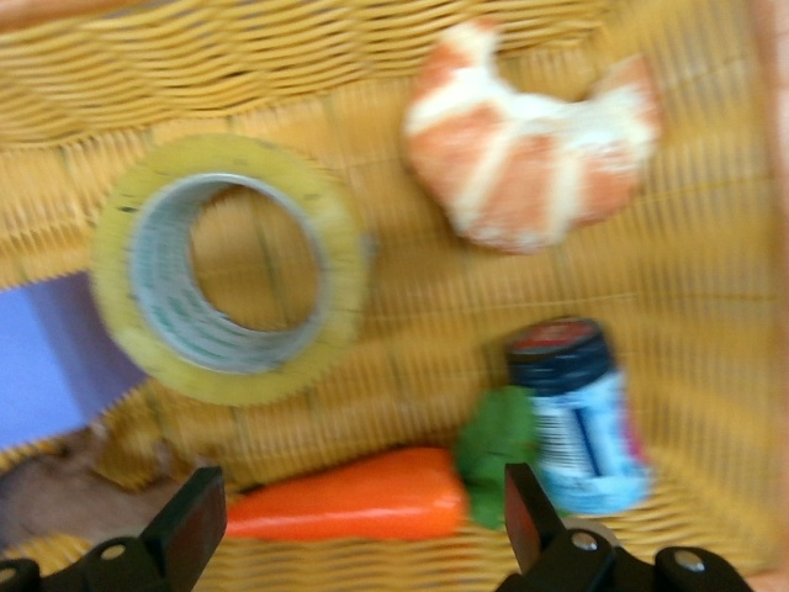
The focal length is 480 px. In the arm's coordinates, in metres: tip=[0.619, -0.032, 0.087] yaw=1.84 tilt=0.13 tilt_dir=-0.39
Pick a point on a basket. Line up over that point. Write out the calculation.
Basket: at (107, 79)
Spot straight below the gripper: (388, 375)
Gap right in the image ≈ -0.108 m
Gap up in the image ≈ 0.140 m
Image right, in the arm's axes = (cos(yaw), sin(yaw)) = (cos(1.84), sin(1.84)) = (-0.266, 0.964)
Image up, in the arm's axes = (-sin(yaw), cos(yaw)) = (-0.964, -0.266)
Move = gap right · image right + gap up · image up = -0.108 · (-0.266, 0.964) + 0.140 · (-0.964, -0.266) = (-0.106, -0.141) m
Target = tip + move = (0.619, -0.032) + (-0.106, -0.141) = (0.513, -0.173) m
Distance to move = √((-0.106)² + (-0.141)²) = 0.176 m
Lined up before moving (within 0.02 m)? 0.176 ≥ 0.02, so no
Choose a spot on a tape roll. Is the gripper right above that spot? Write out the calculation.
Tape roll: at (215, 360)
Spot straight below the gripper: (388, 375)
Gap right in the image ≈ -0.073 m
Gap up in the image ≈ 0.022 m
Image right, in the arm's axes = (cos(yaw), sin(yaw)) = (cos(1.84), sin(1.84)) = (-0.266, 0.964)
Image up, in the arm's axes = (-sin(yaw), cos(yaw)) = (-0.964, -0.266)
Move = gap right · image right + gap up · image up = -0.073 · (-0.266, 0.964) + 0.022 · (-0.964, -0.266) = (-0.002, -0.076) m
Target = tip + move = (0.619, -0.032) + (-0.002, -0.076) = (0.617, -0.108) m
Distance to move = √((-0.002)² + (-0.076)²) = 0.076 m
Lined up (within 0.02 m)? 0.076 ≥ 0.02, so no
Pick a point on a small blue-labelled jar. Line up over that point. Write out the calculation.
Small blue-labelled jar: at (593, 469)
Spot straight below the gripper: (388, 375)
Gap right in the image ≈ 0.093 m
Gap up in the image ≈ -0.024 m
Image right, in the arm's axes = (cos(yaw), sin(yaw)) = (cos(1.84), sin(1.84)) = (-0.266, 0.964)
Image up, in the arm's axes = (-sin(yaw), cos(yaw)) = (-0.964, -0.266)
Move = gap right · image right + gap up · image up = 0.093 · (-0.266, 0.964) + (-0.024) · (-0.964, -0.266) = (-0.002, 0.096) m
Target = tip + move = (0.619, -0.032) + (-0.002, 0.096) = (0.617, 0.064) m
Distance to move = √((-0.002)² + 0.096²) = 0.096 m
Lined up before moving (within 0.02 m)? 0.096 ≥ 0.02, so no
